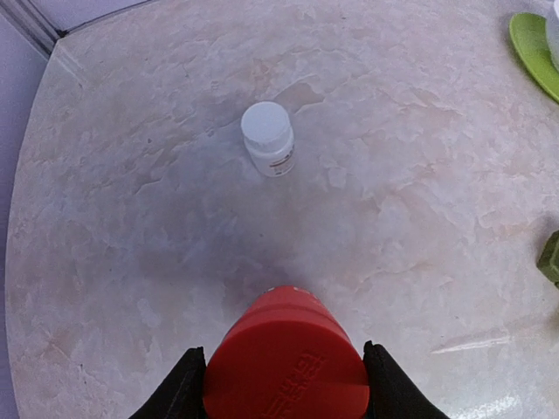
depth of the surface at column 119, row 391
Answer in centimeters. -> 20 centimetres
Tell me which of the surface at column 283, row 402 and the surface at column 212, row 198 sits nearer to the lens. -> the surface at column 283, row 402
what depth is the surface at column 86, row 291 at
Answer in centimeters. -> 23 centimetres
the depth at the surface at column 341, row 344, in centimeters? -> 8 centimetres
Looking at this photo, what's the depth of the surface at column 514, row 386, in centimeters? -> 17 centimetres
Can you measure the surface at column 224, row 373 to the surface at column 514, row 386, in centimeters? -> 24 centimetres
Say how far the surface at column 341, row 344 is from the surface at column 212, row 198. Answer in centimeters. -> 17 centimetres
